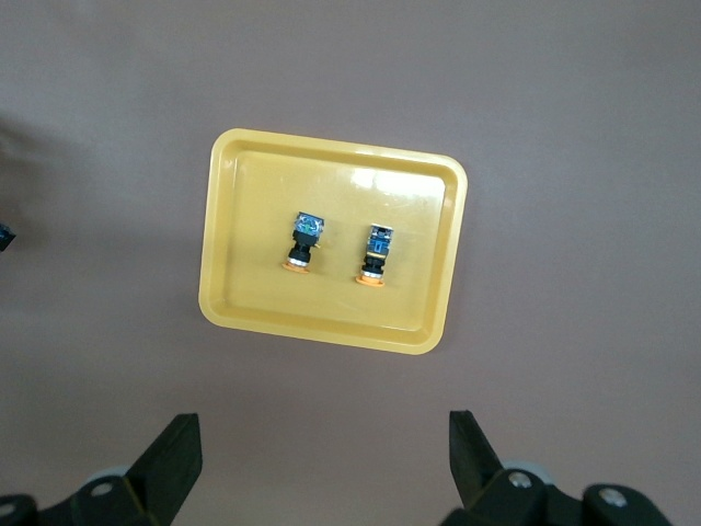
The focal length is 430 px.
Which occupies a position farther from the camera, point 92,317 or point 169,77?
point 92,317

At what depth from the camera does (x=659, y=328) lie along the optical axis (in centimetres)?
57.2

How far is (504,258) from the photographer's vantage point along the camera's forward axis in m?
0.572

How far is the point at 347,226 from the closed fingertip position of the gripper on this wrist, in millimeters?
430

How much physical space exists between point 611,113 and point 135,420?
79.1 centimetres

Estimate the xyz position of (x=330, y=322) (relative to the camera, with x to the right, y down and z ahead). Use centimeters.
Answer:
(-3.2, 8.1, 59.3)

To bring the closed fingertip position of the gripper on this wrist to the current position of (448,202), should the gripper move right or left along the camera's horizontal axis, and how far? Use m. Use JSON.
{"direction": "right", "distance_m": 0.136}

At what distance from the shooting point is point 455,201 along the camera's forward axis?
545 mm

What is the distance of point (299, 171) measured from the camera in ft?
1.879

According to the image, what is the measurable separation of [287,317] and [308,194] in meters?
0.172

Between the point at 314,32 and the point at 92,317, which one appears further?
the point at 92,317

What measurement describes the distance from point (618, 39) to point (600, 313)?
354 mm

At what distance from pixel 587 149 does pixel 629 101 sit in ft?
0.254

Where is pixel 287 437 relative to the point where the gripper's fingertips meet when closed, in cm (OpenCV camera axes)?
(-8.5, 19.4, 45.6)

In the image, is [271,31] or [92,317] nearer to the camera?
[271,31]

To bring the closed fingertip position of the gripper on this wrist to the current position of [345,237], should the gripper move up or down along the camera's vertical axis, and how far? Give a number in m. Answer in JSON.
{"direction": "up", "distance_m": 0.097}

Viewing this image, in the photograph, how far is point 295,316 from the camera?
597mm

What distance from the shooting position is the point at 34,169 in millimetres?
591

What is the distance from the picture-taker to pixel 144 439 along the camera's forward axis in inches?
24.88

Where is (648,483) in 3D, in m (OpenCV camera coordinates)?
(0.423, 0.313, 0.600)

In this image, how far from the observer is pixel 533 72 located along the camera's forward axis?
54.1 centimetres

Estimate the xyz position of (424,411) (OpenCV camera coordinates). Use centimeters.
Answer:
(10.2, 21.0, 60.5)

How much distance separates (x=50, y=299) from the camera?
614 mm

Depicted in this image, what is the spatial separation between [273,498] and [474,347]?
37.5cm

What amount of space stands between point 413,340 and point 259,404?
245 millimetres
